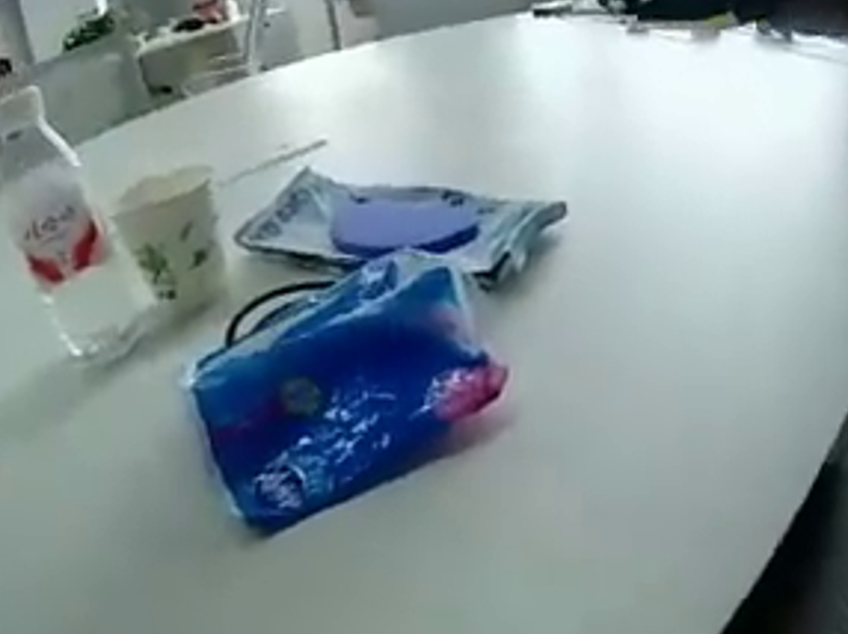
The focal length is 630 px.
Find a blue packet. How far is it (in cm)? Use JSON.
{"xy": [351, 386], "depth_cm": 27.5}
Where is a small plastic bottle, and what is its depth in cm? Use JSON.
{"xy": [66, 247], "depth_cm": 30.8}
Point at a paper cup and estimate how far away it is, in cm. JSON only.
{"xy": [167, 214], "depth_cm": 34.3}
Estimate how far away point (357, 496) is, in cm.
25.6
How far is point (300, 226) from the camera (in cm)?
45.2
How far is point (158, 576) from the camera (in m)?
0.234
